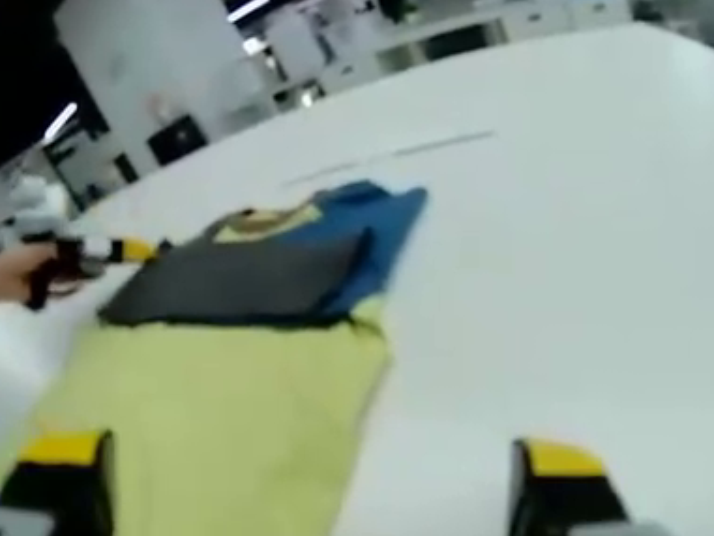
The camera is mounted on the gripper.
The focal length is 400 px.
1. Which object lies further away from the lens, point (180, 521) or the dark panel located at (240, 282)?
Looks like the dark panel located at (240, 282).
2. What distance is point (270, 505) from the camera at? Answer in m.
Maybe 0.15 m.
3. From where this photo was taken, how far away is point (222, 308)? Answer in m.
Depth: 0.29 m.
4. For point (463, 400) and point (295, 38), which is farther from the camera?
Looks like point (295, 38).
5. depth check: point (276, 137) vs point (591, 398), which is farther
Point (276, 137) is further away.
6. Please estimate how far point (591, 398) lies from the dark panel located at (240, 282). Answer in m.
Best guess: 0.26 m.
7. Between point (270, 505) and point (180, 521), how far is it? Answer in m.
Just about 0.05 m.
